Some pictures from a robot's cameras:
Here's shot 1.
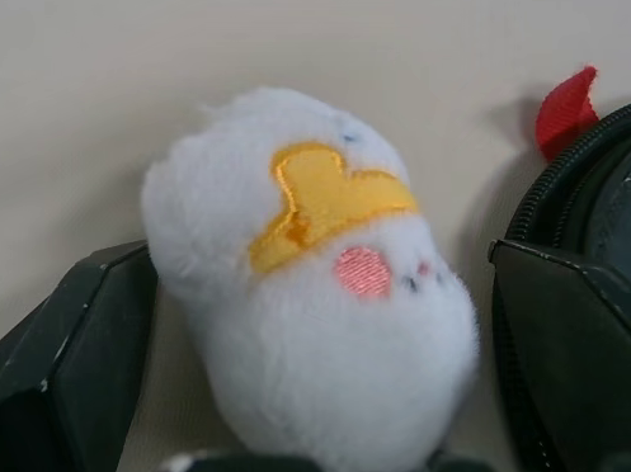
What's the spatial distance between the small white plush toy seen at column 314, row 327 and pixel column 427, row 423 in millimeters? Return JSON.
{"result_mm": 20}
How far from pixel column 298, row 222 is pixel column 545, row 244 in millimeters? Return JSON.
{"result_mm": 58}
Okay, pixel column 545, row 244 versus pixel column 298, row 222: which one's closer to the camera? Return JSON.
{"result": "pixel column 298, row 222"}
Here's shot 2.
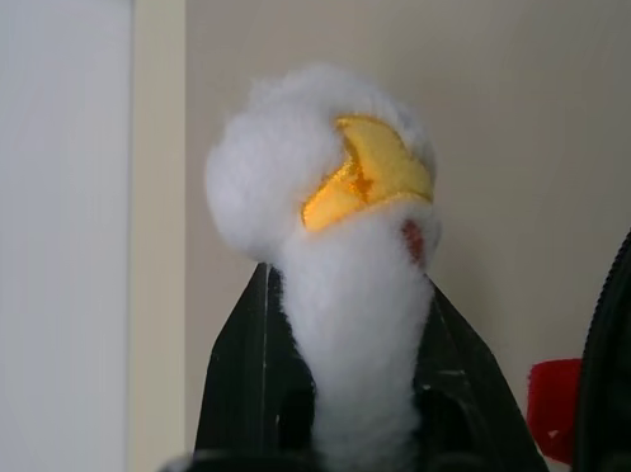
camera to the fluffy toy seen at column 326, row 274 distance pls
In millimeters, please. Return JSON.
{"result_mm": 62}
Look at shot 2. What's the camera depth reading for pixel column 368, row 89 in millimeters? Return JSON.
{"result_mm": 79}
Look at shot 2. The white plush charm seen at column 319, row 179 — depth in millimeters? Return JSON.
{"result_mm": 66}
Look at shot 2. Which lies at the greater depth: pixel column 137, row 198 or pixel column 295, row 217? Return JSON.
{"result": "pixel column 137, row 198"}
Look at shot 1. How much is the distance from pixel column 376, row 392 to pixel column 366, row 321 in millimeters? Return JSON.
{"result_mm": 10}
